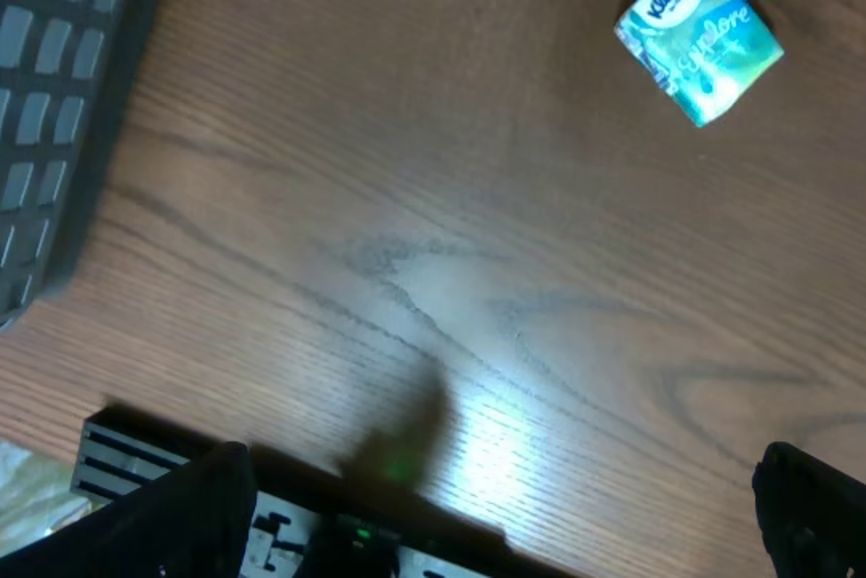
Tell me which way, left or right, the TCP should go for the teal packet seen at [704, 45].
right
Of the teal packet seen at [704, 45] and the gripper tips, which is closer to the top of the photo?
the teal packet seen at [704, 45]
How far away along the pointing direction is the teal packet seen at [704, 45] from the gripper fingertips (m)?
0.227 metres
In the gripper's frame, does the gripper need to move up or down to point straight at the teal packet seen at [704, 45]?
up
